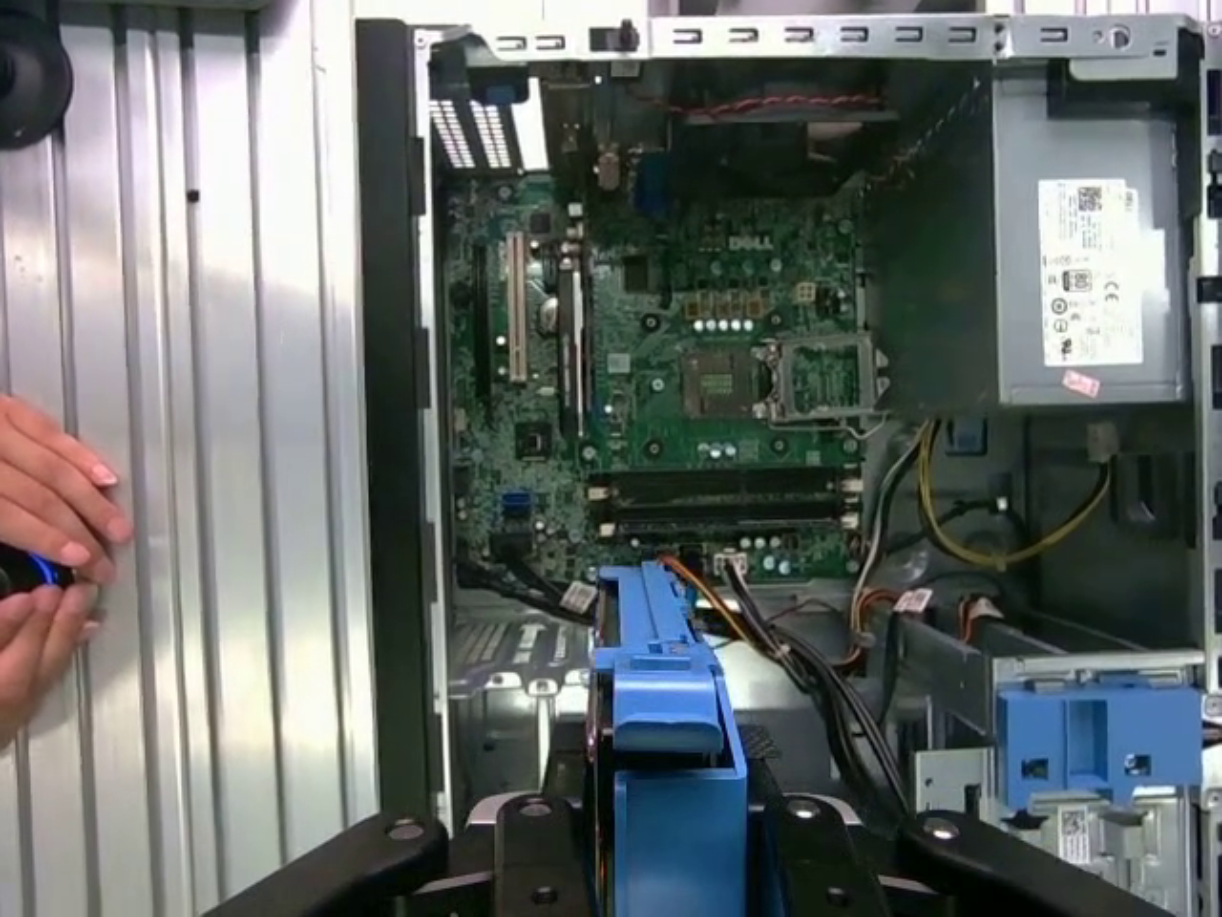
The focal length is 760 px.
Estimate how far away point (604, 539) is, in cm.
45.1
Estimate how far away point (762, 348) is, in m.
0.45
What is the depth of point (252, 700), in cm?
46.8
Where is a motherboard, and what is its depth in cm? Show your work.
Position in the image: (663, 373)
Edge pixels: (657, 550), (660, 217)
Size in pixels = √((660 − 657)² + (550 − 217)²) = 333 px
True size ≈ 19.9 cm
Distance from the camera = focal length × true size / size in pixels = 760 × 19.9 / 333 = 45.4 cm
